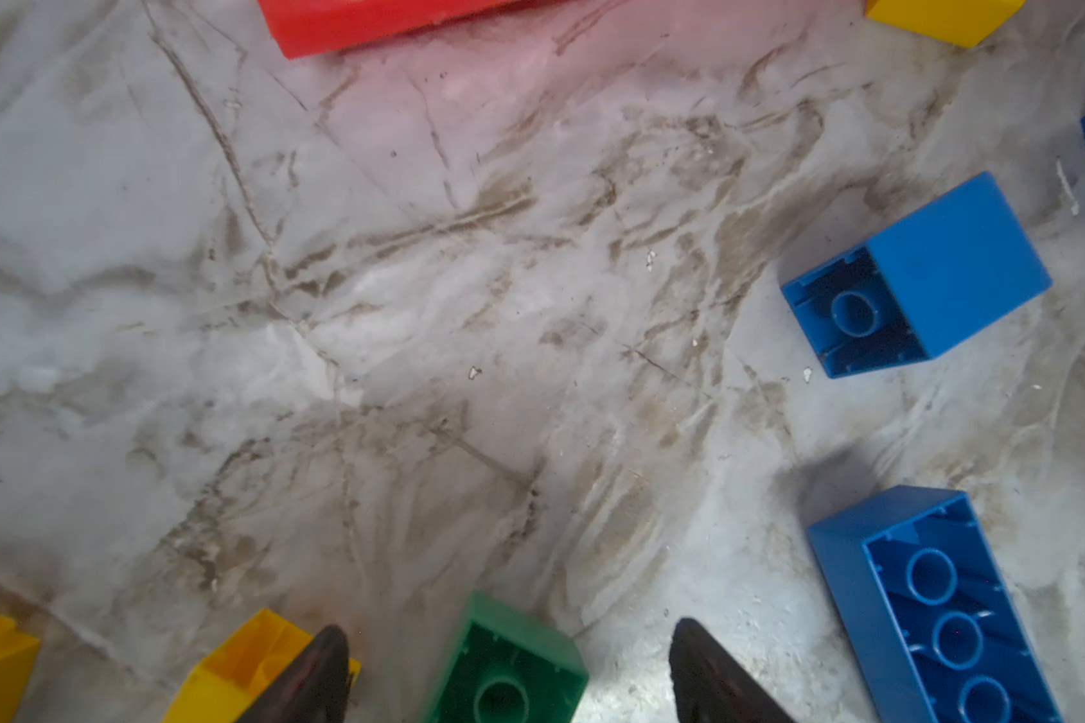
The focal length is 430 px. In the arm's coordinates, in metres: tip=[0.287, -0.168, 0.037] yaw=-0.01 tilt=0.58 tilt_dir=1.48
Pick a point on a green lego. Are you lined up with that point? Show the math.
Green lego: at (509, 691)
Going straight down, the gripper lands at: (501, 637)
Gap right in the image ≈ 0.002 m
Gap up in the image ≈ -0.013 m
Image right, in the arm's axes = (cos(yaw), sin(yaw)) = (cos(-0.01), sin(-0.01)) = (1.000, -0.010)
Image up, in the arm's axes = (-sin(yaw), cos(yaw)) = (0.010, 1.000)
Move = gap right × image right + gap up × image up = 0.002 × (1.000, -0.010) + (-0.013) × (0.010, 1.000) = (0.002, -0.013) m
Goal = tip + move = (0.287, -0.168) + (0.002, -0.013) = (0.289, -0.181) m
Distance to move = √(0.002² + (-0.013)²) = 0.013 m
Lined up (within 0.02 m)? 0.013 < 0.02, so yes
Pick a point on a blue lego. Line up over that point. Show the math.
Blue lego: at (916, 290)
Going straight down, the gripper lands at: (501, 637)
Gap right in the image ≈ 0.101 m
Gap up in the image ≈ 0.077 m
Image right, in the arm's axes = (cos(yaw), sin(yaw)) = (cos(-0.01), sin(-0.01)) = (1.000, -0.010)
Image up, in the arm's axes = (-sin(yaw), cos(yaw)) = (0.010, 1.000)
Move = gap right × image right + gap up × image up = 0.101 × (1.000, -0.010) + 0.077 × (0.010, 1.000) = (0.102, 0.076) m
Goal = tip + move = (0.287, -0.168) + (0.102, 0.076) = (0.389, -0.092) m
Distance to move = √(0.102² + 0.076²) = 0.127 m
Lined up already (within 0.02 m)? 0.127 ≥ 0.02, so no
